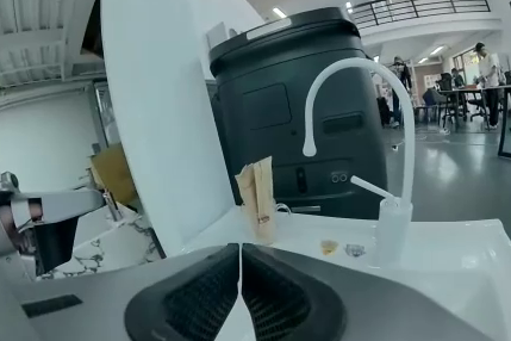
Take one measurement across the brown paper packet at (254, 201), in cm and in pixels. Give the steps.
Real size ≈ 6.5 cm
Edges: (243, 203), (274, 199)
Apparent size = √((274 - 243)² + (203 - 199)²) = 31 px
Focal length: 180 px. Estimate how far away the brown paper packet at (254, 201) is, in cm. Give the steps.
Distance = focal length × real size / apparent size = 180 × 6.5 / 31 = 37.7 cm
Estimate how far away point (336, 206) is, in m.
0.53
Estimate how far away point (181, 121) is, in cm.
50.6
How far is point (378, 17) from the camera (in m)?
3.27
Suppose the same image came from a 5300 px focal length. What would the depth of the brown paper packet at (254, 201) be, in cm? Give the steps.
Distance = focal length × real size / apparent size = 5300 × 6.5 / 31 = 1111.3 cm
